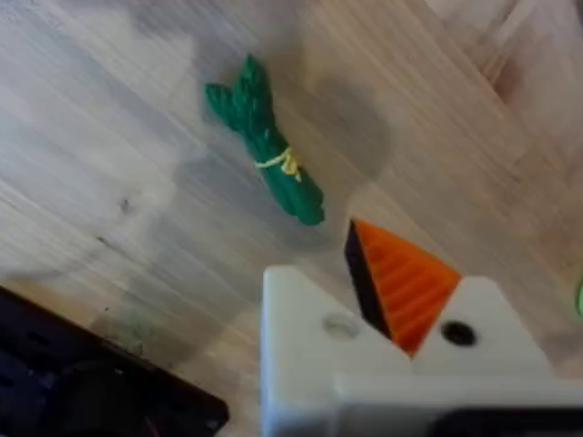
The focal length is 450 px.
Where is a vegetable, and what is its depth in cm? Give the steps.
Pixel: (268, 158)
Opposite edges: (232, 81), (324, 216)
Size in pixels = √((324 − 232)² + (216 − 81)²) = 163 px
Physical size ≈ 9.7 cm
Distance from the camera = focal length × physical size / size in pixels = 450 × 9.7 / 163 = 26.8 cm
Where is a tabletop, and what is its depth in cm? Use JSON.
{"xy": [33, 140], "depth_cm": 25.0}
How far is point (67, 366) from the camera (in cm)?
29.8
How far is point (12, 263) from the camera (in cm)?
27.6
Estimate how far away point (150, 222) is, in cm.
28.1
